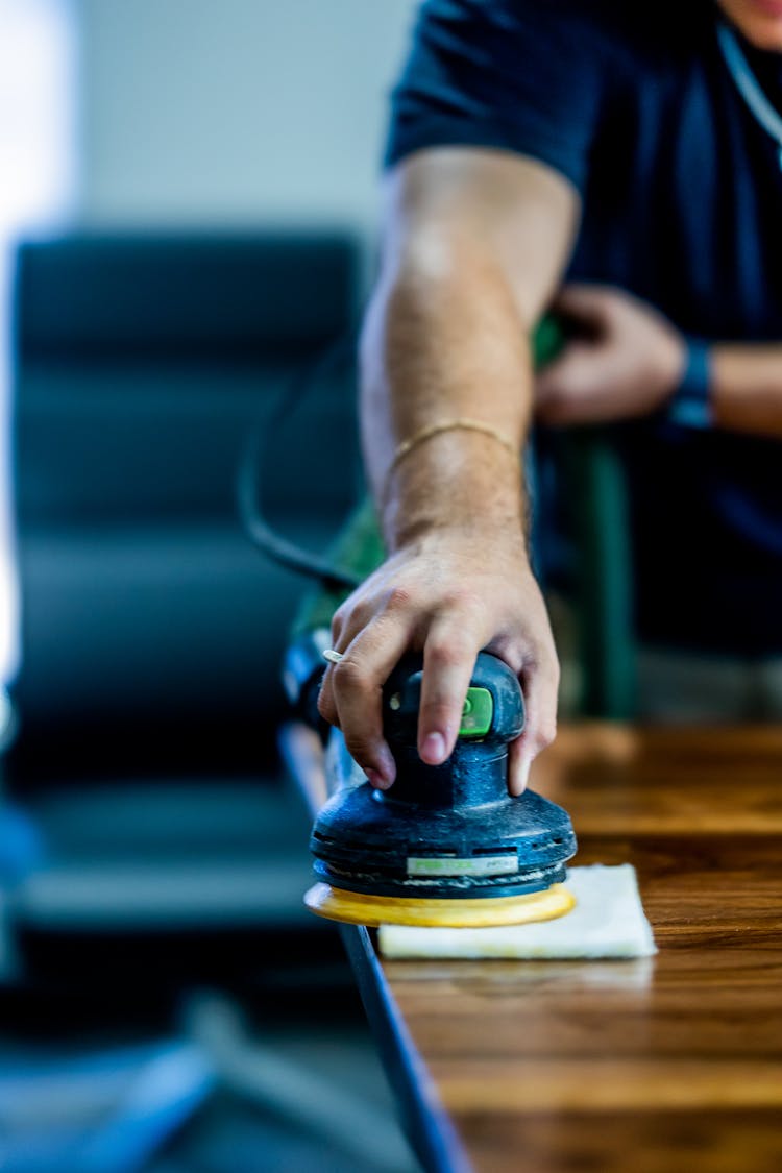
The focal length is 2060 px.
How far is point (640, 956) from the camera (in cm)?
95.6
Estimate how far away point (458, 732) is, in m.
0.983
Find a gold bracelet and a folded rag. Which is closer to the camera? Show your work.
Gold bracelet: pixel (446, 428), depth ≈ 125.0 cm
Folded rag: pixel (546, 938), depth ≈ 95.3 cm
Compare the depths: 95.3 < 125.0
Closer: folded rag
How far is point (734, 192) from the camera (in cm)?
168.7
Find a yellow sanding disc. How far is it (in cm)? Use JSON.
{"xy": [437, 909], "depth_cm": 96.6}
